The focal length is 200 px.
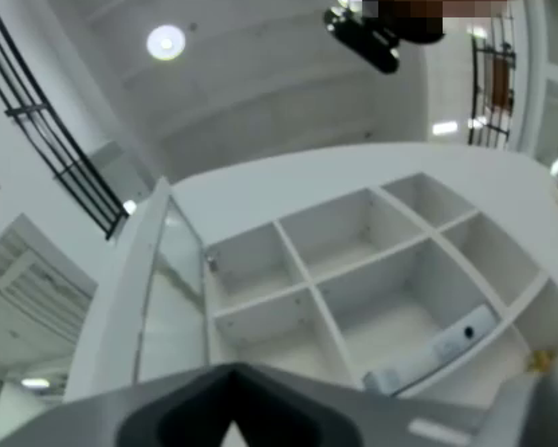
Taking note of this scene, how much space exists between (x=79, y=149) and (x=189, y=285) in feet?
8.20

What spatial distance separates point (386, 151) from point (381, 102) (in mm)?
4710

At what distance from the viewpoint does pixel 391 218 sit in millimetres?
731

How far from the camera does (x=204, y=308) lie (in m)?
0.46

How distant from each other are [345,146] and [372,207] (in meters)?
1.26

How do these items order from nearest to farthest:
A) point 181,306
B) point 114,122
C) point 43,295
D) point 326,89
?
point 181,306 < point 43,295 < point 114,122 < point 326,89

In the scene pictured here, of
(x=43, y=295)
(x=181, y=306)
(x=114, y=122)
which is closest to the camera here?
(x=181, y=306)

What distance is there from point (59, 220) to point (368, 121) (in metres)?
6.54

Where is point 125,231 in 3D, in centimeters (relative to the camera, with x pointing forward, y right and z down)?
(165.4, -151.0, 2.4)

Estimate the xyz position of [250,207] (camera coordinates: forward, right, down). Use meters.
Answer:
(1.350, -0.188, -0.110)

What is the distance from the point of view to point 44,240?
0.79m

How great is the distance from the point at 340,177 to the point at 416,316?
100.7 cm

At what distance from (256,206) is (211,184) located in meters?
0.79

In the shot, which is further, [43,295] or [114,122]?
[114,122]

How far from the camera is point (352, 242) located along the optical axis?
36.58 inches

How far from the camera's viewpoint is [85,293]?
108.1 centimetres

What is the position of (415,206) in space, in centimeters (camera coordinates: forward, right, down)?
(93.1, 64.6, -10.1)

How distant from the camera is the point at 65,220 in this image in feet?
3.26

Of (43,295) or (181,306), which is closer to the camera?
(181,306)

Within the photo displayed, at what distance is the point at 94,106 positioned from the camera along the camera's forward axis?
90.36 inches

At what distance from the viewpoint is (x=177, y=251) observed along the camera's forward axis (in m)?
0.45

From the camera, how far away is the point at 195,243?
0.59 metres

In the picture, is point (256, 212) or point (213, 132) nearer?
point (256, 212)
